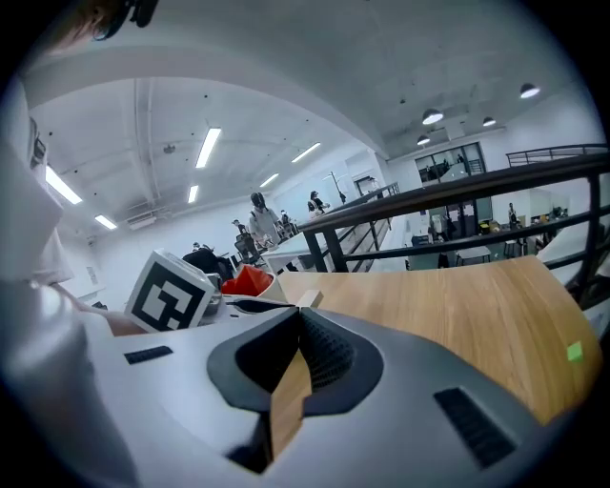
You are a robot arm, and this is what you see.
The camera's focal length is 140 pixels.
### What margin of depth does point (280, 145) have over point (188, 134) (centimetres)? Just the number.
188

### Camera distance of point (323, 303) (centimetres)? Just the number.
49

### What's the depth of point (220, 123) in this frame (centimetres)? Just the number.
237

